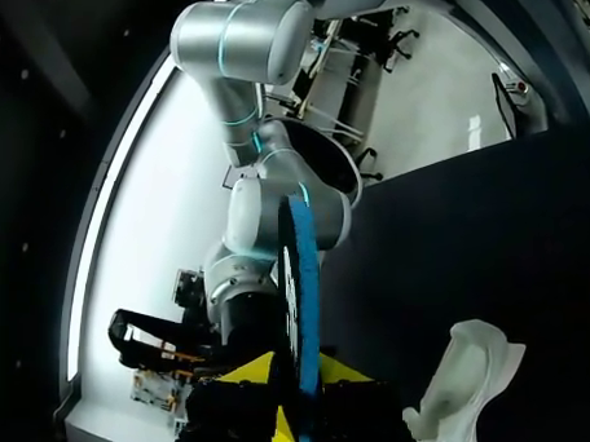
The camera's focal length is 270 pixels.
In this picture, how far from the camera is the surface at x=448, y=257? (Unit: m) 0.443
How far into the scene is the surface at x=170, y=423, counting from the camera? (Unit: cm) 257.6
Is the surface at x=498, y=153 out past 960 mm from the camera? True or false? false
